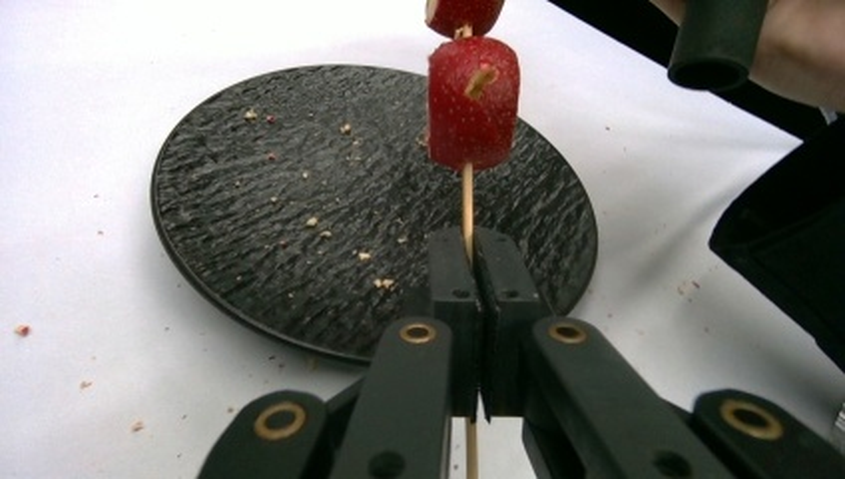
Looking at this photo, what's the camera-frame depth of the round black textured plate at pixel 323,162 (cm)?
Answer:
It's about 22.6 cm away.
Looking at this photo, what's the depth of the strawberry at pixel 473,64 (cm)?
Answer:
It's about 9.1 cm away.
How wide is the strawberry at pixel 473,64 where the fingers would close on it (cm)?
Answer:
Best guess: 1.9 cm.
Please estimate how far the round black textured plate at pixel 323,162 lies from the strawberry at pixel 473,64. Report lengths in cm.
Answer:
That's roughly 14.8 cm.
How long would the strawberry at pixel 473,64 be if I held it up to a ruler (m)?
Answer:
It measures roughly 0.028 m.
